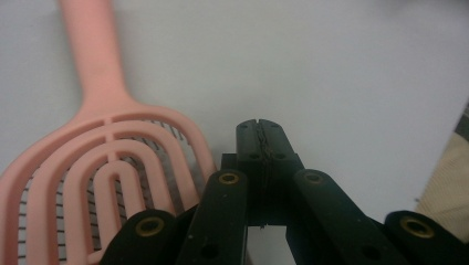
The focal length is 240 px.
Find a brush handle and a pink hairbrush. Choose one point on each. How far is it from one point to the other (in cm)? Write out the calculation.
Brush handle: pixel (89, 14), depth: about 12.3 cm
Pink hairbrush: pixel (86, 168), depth: about 7.6 cm
Difference in the image plane: about 7.8 cm
Depth difference = 12.3 - 7.6 = 4.7 cm
Distance = sqrt(difference in the image plane^2 + depth difference^2) = sqrt(7.8^2 + 4.7^2) = 9.1 cm
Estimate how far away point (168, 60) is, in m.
0.158
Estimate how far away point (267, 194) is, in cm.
8.1
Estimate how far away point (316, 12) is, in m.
0.200
